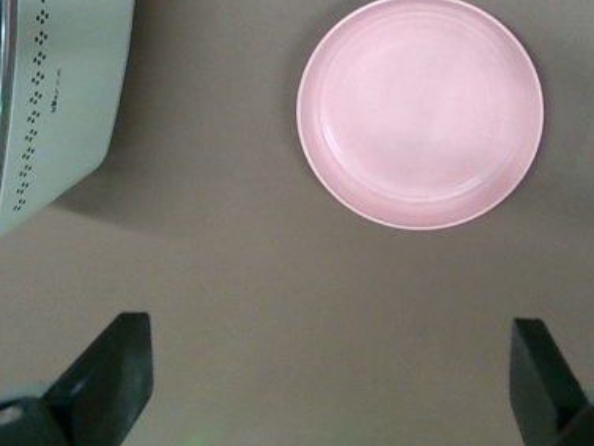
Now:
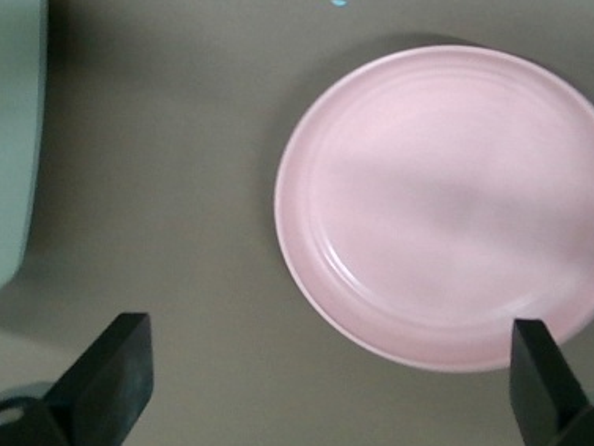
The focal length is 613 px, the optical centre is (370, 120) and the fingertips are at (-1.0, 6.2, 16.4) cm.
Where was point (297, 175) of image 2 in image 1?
[312, 87]
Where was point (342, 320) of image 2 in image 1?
[343, 194]
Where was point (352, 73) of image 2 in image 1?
[353, 12]
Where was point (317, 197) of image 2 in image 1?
[326, 104]
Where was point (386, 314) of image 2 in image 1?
[373, 190]
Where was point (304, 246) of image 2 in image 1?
[317, 141]
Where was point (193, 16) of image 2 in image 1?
out of view
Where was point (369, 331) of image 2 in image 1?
[361, 202]
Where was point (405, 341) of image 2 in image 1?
[385, 209]
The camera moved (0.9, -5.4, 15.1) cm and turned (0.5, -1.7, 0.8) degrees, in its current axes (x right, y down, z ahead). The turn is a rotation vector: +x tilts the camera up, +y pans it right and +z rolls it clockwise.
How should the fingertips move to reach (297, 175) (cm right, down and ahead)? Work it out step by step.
Same point in image 1: (312, 87)
Lens distortion: small
With the camera's turn undone = (312, 87) rotated by (-0.5, 1.7, -0.8) degrees = (330, 93)
Shift in y = 93 - 175 = -82 px
Pixels from centre = 93 - 120 = -27 px
Depth = (focal length * move down - pixels from centre * move ahead) / shift = (613 * (-5.4) - (-27) * 15.1) / (-82) = (-3310.2 - (-407.7)) / (-82) = -2902.5 / (-82) = 35.4 cm
Right of the camera = (x - centre x) * depth / focal length = (297 - 370) * 35.4 / 613 = -4.2 cm
Down from the camera = (y - centre y) * depth / focal length = (175 - 120) * 35.4 / 613 = 3.2 cm
From the fingertips = (right, down, depth) - fingertips = (-4.2, 3.2, 35.4) - (-1.0, 6.2, 16.4) = (-3.2, -3.0, 19.0) cm
Would closing now pinch that exact spot? no
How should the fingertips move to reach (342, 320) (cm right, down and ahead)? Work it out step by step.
Same point in image 1: (343, 194)
Lens distortion: small
With the camera's turn undone = (343, 194) rotated by (-0.5, 1.7, -0.8) degrees = (362, 200)
Shift in y = 200 - 320 = -120 px
Pixels from centre = 200 - 120 = 80 px
Depth = (focal length * move down - pixels from centre * move ahead) / shift = (613 * (-5.4) - 80 * 15.1) / (-120) = (-3310.2 - 1208) / (-120) = -4518.2 / (-120) = 37.7 cm
Right of the camera = (x - centre x) * depth / focal length = (342 - 370) * 37.7 / 613 = -1.7 cm
Down from the camera = (y - centre y) * depth / focal length = (320 - 120) * 37.7 / 613 = 12.3 cm
From the fingertips = (right, down, depth) - fingertips = (-1.7, 12.3, 37.7) - (-1.0, 6.2, 16.4) = (-0.7, 6.1, 21.3) cm
Would closing now pinch that exact spot? no
